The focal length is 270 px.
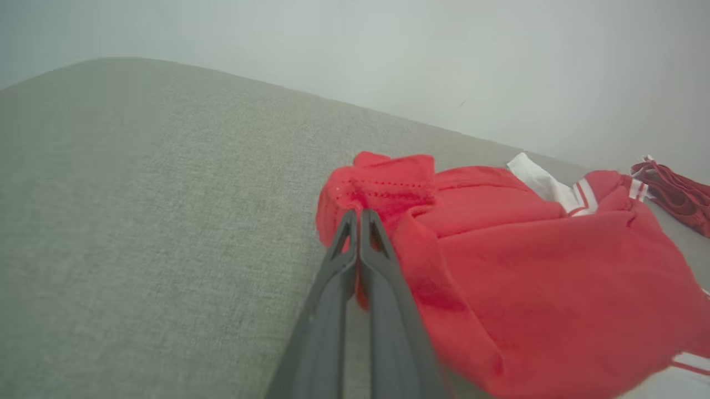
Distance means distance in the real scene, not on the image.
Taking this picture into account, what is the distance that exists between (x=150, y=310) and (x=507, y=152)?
44.5 centimetres

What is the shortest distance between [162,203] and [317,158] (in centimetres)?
12.5

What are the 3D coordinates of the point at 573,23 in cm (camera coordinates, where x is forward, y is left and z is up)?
(46.9, -39.5, 34.7)

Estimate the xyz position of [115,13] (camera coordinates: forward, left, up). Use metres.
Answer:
(0.459, 0.451, 0.369)

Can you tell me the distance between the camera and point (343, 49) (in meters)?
0.505

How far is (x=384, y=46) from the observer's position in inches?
19.72

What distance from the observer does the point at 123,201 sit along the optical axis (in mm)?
166

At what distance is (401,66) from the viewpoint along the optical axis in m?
0.522

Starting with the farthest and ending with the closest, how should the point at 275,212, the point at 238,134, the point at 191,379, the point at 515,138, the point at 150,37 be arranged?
the point at 515,138
the point at 150,37
the point at 238,134
the point at 275,212
the point at 191,379

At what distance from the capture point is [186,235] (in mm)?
161

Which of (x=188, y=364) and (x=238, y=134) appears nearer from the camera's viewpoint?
(x=188, y=364)

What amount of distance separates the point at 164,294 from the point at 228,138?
0.151 m

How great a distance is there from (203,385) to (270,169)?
153 mm

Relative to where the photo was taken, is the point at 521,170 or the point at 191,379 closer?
the point at 191,379

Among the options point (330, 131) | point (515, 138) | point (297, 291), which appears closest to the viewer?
point (297, 291)

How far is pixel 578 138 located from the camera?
612 mm

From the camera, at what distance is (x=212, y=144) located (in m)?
0.226

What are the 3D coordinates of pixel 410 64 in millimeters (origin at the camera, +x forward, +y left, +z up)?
(520, -102, 289)

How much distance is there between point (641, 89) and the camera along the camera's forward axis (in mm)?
536

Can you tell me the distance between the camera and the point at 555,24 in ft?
1.543

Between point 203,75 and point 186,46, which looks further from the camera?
point 186,46

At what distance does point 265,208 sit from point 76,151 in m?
0.152

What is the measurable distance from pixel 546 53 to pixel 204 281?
2.194 feet
